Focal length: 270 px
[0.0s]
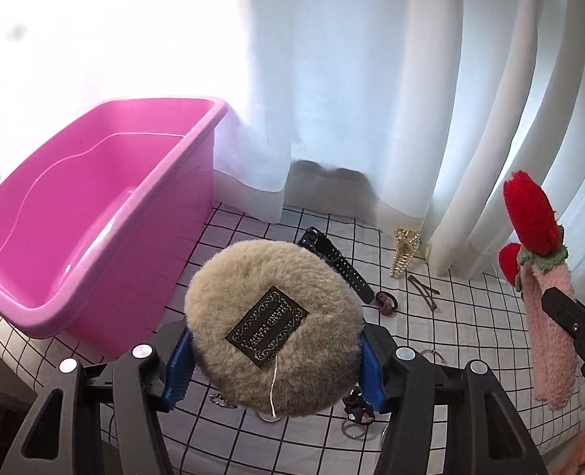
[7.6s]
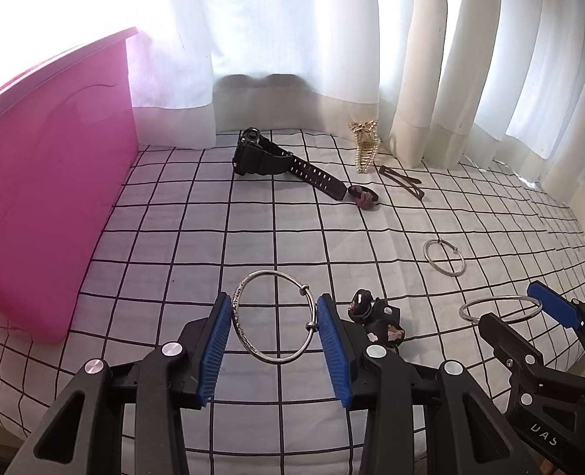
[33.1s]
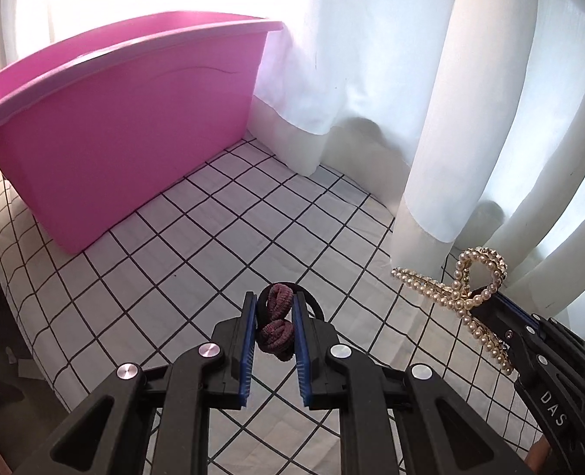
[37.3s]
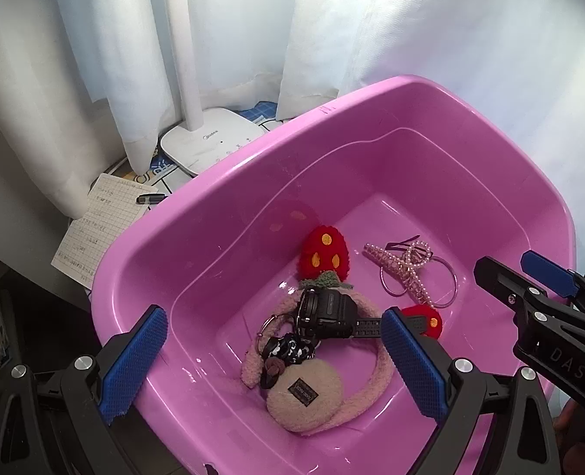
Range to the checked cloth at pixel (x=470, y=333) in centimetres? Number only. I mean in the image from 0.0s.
33.4
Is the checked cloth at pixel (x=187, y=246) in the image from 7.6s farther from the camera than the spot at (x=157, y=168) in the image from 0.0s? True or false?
True.
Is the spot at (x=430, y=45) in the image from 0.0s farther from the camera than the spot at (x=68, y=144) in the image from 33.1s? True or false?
True.
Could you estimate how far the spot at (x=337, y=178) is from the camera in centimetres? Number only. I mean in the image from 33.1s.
36.0
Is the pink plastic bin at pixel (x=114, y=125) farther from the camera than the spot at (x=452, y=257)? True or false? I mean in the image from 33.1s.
False.
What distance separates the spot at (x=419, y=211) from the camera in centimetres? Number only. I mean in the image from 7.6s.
29.7
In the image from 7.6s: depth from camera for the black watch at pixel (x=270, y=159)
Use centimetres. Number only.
26.8
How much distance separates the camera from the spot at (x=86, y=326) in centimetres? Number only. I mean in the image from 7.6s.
16.8
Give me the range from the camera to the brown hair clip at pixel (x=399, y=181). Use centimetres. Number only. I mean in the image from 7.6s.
32.5
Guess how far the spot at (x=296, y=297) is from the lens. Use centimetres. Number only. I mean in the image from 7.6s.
21.4
